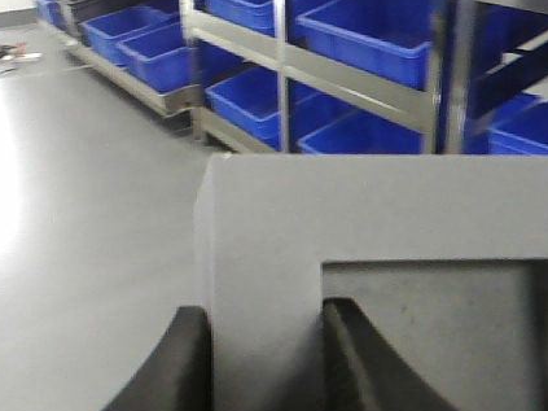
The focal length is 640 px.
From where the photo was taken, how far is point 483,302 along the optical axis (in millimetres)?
138

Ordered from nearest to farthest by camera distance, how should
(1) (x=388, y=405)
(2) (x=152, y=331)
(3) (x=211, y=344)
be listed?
(1) (x=388, y=405) < (3) (x=211, y=344) < (2) (x=152, y=331)

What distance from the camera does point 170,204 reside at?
2299mm

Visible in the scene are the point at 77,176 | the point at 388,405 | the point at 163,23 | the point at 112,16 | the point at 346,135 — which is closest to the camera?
the point at 388,405

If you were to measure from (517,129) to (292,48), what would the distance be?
0.75 metres

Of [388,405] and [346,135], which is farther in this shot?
[346,135]

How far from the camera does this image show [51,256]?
202.9cm

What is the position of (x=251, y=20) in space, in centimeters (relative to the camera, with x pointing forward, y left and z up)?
(211.5, 7.4, 61.9)

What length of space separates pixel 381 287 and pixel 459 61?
1364 mm

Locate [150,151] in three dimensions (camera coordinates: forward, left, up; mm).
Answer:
(2714, 526, 233)

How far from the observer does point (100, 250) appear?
2052 mm

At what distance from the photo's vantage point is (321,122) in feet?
7.65

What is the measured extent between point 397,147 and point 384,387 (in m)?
2.05

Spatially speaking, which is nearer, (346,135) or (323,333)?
(323,333)

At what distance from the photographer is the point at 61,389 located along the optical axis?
60.04 inches

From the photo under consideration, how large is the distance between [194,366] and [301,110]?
7.063ft

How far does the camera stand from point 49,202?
234.6 centimetres

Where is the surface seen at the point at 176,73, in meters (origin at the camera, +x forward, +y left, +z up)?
(2.699, 0.414, 0.564)

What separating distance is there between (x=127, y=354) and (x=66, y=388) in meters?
0.17

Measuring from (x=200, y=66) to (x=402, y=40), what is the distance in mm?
978

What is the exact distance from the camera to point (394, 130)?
2080 millimetres

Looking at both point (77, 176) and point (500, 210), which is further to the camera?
point (77, 176)

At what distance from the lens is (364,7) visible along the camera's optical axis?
6.370 feet
